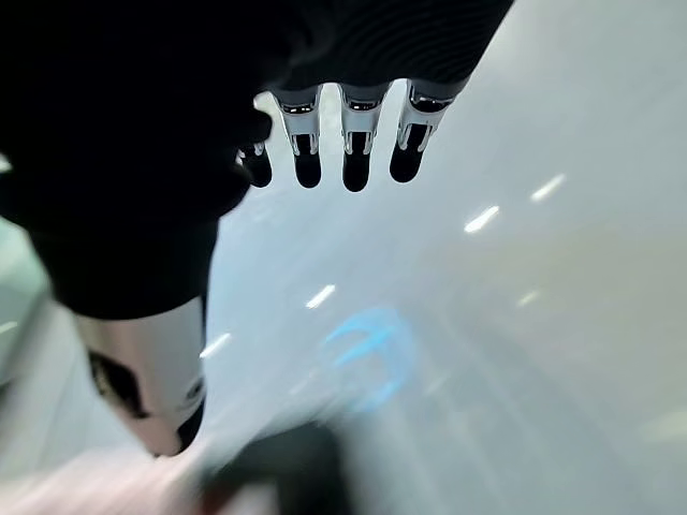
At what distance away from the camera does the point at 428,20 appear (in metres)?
0.071

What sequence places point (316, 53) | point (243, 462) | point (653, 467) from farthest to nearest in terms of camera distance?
1. point (243, 462)
2. point (653, 467)
3. point (316, 53)

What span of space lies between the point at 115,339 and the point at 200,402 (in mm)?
33

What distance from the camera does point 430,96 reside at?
10.6 cm

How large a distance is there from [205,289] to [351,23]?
0.063 m

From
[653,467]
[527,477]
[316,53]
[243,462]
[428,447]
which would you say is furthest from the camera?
[243,462]

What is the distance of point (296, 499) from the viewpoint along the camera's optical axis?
0.214 m

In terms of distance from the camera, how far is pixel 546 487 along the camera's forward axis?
5.72 inches

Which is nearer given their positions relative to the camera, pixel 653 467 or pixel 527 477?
pixel 653 467

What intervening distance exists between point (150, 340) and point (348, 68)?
2.91 inches

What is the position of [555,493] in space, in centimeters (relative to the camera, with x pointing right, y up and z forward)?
(9.7, -9.4, 14.3)

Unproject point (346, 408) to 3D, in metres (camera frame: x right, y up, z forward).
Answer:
(0.014, -0.092, 0.228)

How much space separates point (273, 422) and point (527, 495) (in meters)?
0.172

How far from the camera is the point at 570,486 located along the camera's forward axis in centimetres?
14.1

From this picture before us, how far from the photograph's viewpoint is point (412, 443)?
0.621 ft

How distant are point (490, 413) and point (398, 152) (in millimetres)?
139

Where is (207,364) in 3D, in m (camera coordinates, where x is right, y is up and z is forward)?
(-0.124, -0.097, 0.355)

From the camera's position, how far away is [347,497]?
0.641 ft

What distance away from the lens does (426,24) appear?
71 mm

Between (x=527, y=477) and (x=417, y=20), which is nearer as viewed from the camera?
(x=417, y=20)

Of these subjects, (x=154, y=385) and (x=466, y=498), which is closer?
(x=154, y=385)

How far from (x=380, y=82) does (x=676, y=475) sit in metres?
0.174

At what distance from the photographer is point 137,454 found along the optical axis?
0.335 meters
